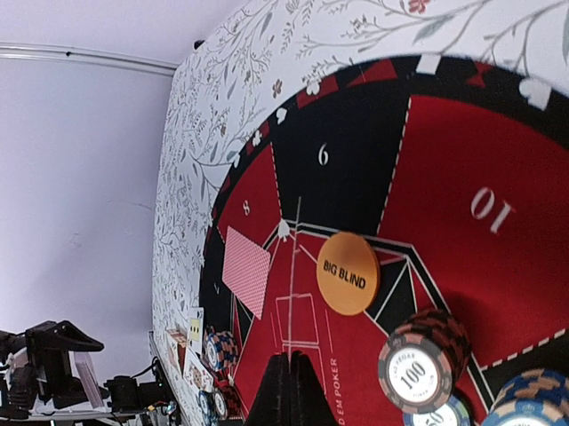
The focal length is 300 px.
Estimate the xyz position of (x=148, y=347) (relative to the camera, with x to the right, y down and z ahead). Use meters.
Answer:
(-0.418, 0.412, 0.789)

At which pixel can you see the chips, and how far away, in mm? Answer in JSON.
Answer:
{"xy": [423, 357], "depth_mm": 106}

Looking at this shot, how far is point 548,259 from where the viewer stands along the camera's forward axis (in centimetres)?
8.4

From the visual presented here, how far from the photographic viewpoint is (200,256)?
0.39 m

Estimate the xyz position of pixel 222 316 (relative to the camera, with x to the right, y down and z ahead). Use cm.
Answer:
(-7.1, 11.8, 32.0)

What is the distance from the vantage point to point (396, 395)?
4.51 inches

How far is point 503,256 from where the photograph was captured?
0.10 m

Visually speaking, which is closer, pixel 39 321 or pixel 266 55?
pixel 266 55

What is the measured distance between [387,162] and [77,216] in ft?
2.44

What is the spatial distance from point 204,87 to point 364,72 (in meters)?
0.33

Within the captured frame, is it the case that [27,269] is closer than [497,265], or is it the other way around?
[497,265]

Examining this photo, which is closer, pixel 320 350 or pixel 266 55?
pixel 320 350

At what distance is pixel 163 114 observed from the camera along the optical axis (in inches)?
27.70

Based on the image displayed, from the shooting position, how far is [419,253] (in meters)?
0.14

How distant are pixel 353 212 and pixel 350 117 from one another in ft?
0.19

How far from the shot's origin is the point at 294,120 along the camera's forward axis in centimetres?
22.4

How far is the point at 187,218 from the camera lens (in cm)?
45.1

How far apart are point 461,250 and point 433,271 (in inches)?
0.69
